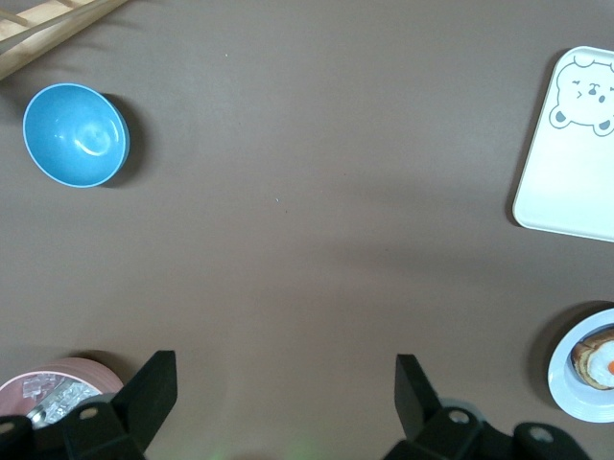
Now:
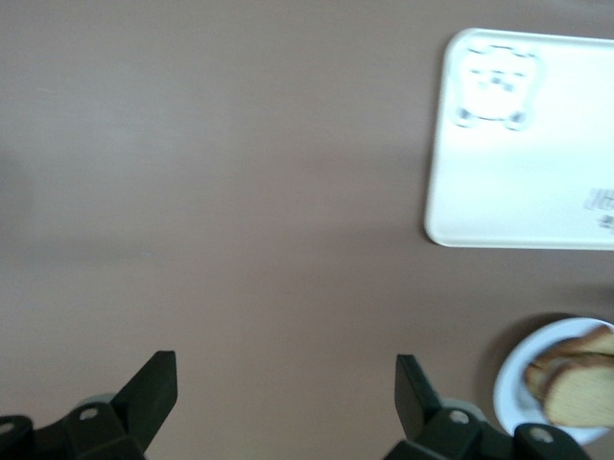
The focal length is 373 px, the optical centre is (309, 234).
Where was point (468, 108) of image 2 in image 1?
[565, 113]
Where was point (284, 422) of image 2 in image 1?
[363, 363]
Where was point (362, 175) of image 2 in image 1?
[466, 159]
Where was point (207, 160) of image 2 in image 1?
[344, 129]
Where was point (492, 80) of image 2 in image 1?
[590, 91]
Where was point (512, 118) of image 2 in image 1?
[601, 125]
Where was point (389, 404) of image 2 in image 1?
[454, 362]
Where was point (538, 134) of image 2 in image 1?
out of view
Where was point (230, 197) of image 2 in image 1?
[356, 163]
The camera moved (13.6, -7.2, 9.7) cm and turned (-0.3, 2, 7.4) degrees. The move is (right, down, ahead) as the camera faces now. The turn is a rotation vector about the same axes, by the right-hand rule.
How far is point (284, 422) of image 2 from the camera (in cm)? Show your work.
Match in image 1: (363, 363)
Lens distortion: small
With the camera's turn undone = (363, 363) rotated by (0.3, -2, -7.4) degrees = (366, 353)
Disparity in x = 366 - 284 = 82 px
Pixels from centre = 366 - 309 = 57 px
Depth = (focal length · move right - pixels from centre · move ahead) / disparity = (373 · 13.6 - 57 · 9.7) / 82 = (5072.8 - 552.9) / 82 = 4519.9 / 82 = 55.1 cm
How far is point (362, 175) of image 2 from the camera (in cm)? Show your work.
Match in image 1: (466, 159)
Lens distortion: small
With the camera's turn undone = (466, 159) rotated by (0.3, -2, -7.4) degrees = (440, 139)
Disparity in x = 440 - 362 = 78 px
Pixels from centre = 440 - 309 = 131 px
Depth = (focal length · move right - pixels from centre · move ahead) / disparity = (373 · 13.6 - 131 · 9.7) / 78 = (5072.8 - 1270.7) / 78 = 3802.1 / 78 = 48.7 cm
